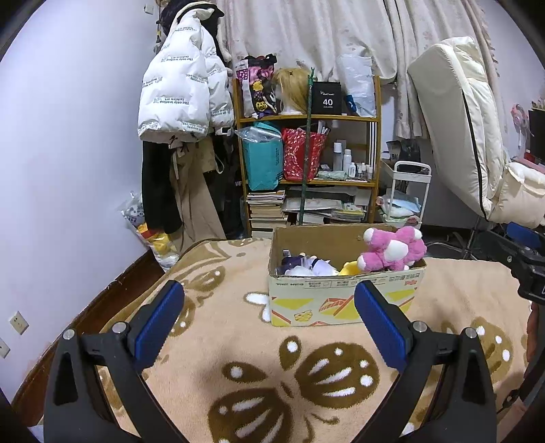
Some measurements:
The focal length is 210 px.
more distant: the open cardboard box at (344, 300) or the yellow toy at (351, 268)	the yellow toy
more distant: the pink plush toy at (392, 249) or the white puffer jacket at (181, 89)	the white puffer jacket
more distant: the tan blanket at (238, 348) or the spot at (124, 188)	the spot at (124, 188)
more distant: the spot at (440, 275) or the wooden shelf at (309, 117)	the wooden shelf at (309, 117)
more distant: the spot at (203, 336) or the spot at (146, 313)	the spot at (203, 336)
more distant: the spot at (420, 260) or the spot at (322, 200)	the spot at (322, 200)
